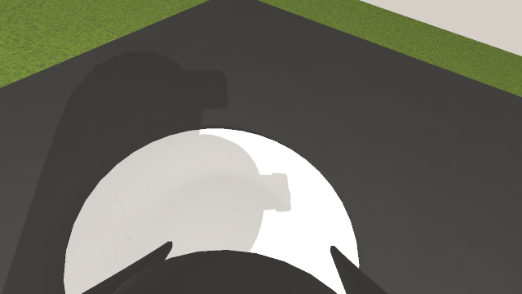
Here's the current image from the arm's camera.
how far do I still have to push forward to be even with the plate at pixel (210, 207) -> 3.2 inches from the fingertips.
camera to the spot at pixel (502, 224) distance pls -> Its depth is about 11.9 inches.
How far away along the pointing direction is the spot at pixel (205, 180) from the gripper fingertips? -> About 4.0 inches.
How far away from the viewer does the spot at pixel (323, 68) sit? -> That's 19.0 inches.
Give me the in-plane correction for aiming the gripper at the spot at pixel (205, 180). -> About 2.1 inches left and 0.7 inches up.
